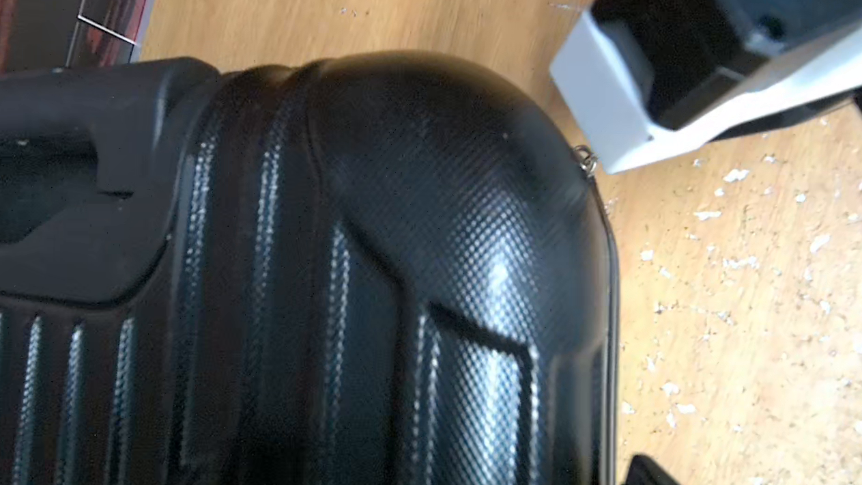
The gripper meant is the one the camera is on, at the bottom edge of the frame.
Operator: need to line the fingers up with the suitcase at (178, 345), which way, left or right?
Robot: Left
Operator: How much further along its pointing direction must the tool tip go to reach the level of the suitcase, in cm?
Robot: 2.3 centimetres
